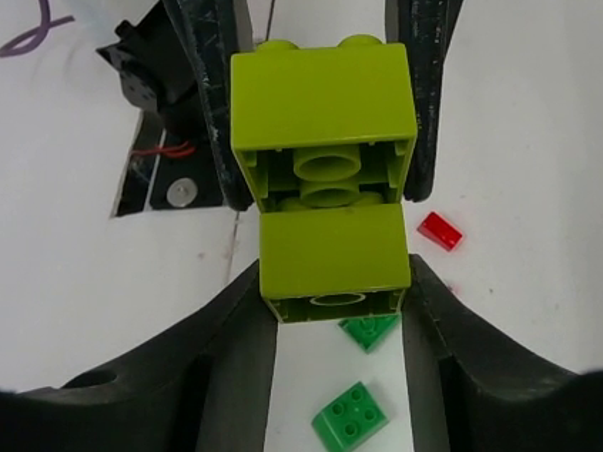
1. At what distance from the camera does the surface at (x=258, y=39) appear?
About 61.3 centimetres
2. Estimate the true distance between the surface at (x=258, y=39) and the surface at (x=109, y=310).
About 31.8 centimetres
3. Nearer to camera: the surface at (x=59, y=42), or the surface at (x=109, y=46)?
The surface at (x=109, y=46)
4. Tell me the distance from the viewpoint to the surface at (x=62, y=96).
About 65.4 centimetres
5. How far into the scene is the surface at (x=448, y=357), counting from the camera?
About 8.1 centimetres
